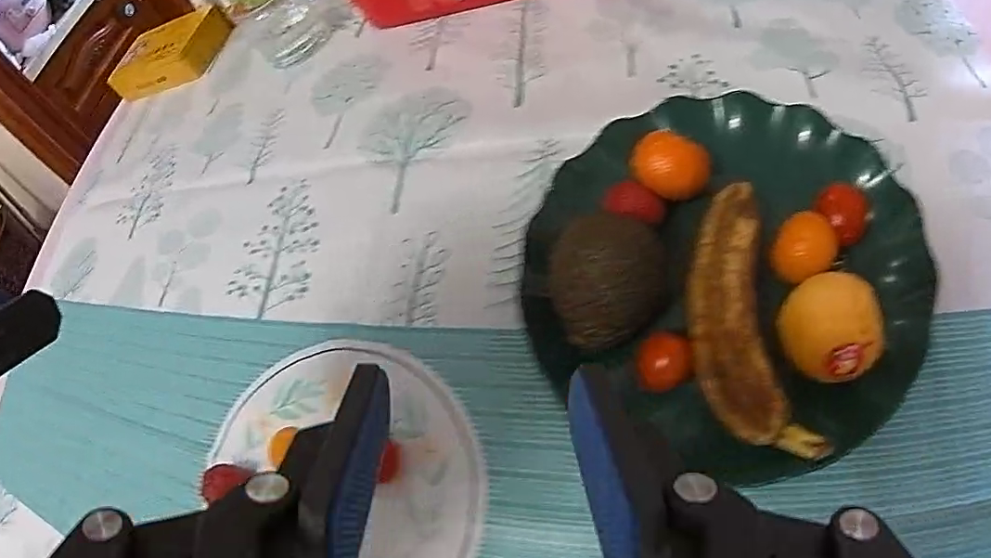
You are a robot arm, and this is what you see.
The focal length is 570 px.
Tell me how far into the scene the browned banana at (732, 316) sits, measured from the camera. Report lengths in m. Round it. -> Approximately 0.25 m.
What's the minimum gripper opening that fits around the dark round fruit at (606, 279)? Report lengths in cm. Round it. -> Just about 6 cm.
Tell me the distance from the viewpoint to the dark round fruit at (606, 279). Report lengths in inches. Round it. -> Roughly 11 in.
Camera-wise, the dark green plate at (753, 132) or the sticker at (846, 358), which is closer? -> The sticker is closer.
